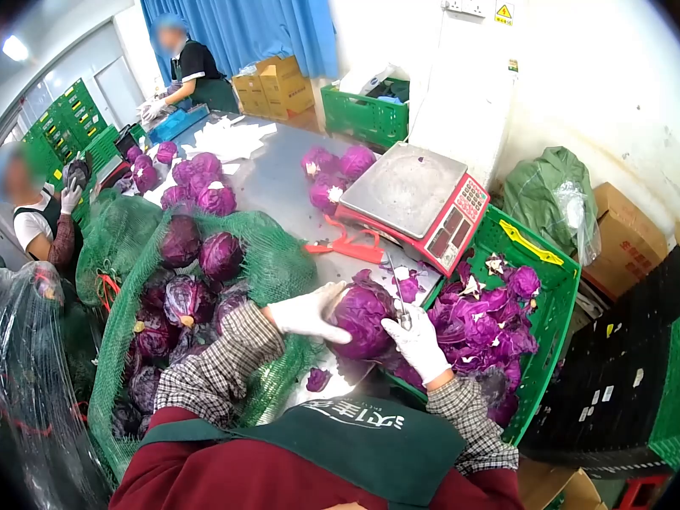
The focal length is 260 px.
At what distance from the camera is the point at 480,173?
111.6cm

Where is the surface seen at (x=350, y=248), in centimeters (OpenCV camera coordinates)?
(2.5, -1.5, 64.6)

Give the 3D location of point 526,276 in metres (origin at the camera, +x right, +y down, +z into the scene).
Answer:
(0.652, 0.075, 0.742)

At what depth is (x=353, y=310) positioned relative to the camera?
410 mm

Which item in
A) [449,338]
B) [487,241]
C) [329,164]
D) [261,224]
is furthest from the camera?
[487,241]

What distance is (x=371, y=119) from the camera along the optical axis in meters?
1.332

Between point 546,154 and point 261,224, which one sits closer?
point 261,224

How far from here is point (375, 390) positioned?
41.9 cm

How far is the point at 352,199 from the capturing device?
599 millimetres

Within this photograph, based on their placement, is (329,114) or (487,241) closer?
(487,241)

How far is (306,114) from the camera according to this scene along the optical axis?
2.080 meters

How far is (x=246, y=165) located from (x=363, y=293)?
0.776 meters

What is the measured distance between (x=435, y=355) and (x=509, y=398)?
17.74 inches

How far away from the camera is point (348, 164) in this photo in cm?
71.8

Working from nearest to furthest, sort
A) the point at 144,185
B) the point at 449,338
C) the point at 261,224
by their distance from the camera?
the point at 449,338, the point at 261,224, the point at 144,185

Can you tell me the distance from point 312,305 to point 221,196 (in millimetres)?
504

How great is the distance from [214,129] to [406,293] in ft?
3.978

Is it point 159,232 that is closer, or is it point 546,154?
point 159,232

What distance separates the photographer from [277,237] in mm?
545

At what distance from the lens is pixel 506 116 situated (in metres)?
0.863

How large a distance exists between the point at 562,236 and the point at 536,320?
1.309 ft

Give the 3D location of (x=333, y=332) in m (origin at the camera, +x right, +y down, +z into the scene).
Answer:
(-0.010, 0.112, 0.366)

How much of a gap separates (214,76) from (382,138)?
1208 mm
